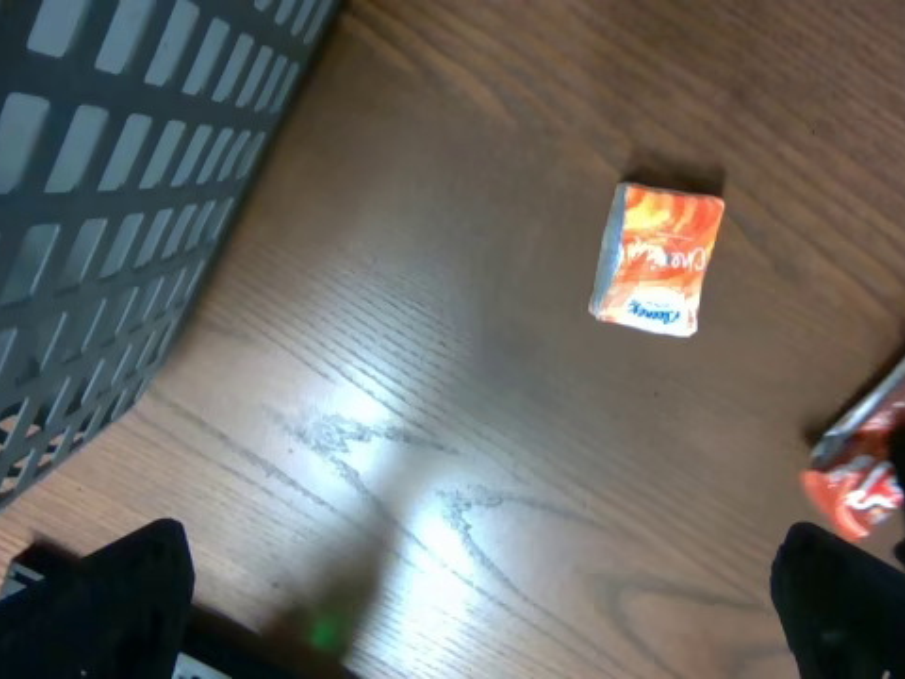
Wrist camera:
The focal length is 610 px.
Seen from the camera, the dark basket at (42, 170) lies at a depth of 161 millimetres.
In its own frame, the gripper should go toward the dark basket at (42, 170) by 115 millimetres to the left and 42 millimetres up.
